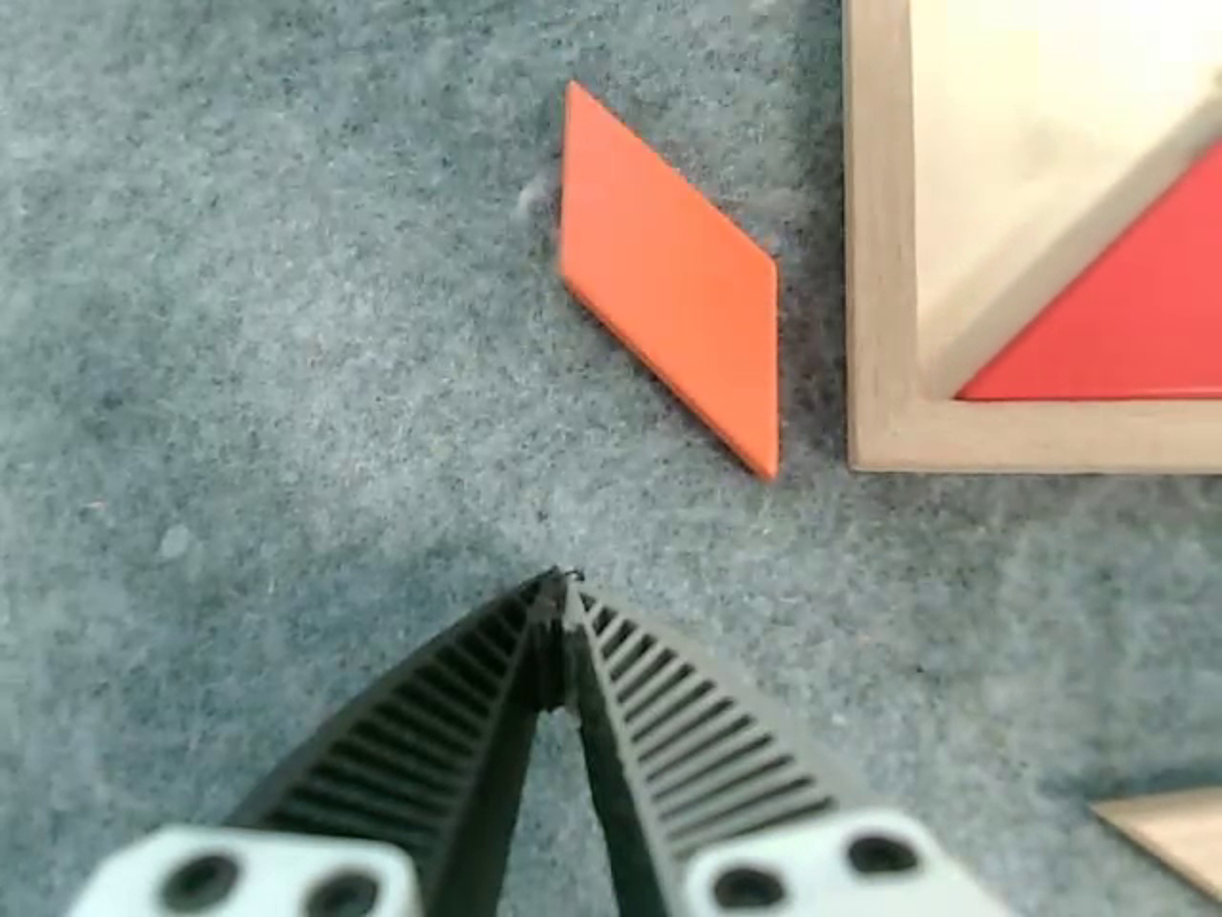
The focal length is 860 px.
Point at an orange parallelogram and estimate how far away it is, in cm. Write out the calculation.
Position in the image: (674, 325)
Edges: (617, 335), (731, 220)
Span in the image = √((731 - 617)² + (335 - 220)²) = 162 px
Physical span ≈ 2.6 cm
Depth = focal length × physical span / span in the image = 860 × 2.6 / 162 = 13.8 cm
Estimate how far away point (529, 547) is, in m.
0.14
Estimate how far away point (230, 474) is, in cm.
15.3
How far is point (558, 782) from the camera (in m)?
0.13
